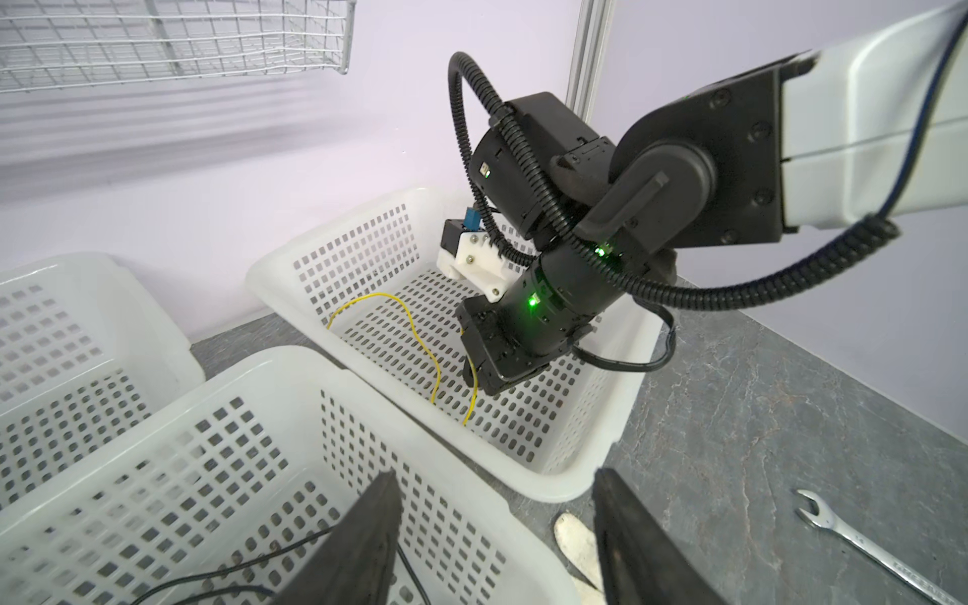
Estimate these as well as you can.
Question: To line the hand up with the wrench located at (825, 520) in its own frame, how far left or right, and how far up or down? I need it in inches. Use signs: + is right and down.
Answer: 11, 8

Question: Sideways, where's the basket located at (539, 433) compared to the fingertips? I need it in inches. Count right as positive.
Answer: 2

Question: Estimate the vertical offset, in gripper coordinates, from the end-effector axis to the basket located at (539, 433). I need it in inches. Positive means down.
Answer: 7

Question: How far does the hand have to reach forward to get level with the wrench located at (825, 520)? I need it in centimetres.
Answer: 11

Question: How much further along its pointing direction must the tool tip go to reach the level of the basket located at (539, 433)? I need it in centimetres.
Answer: 17

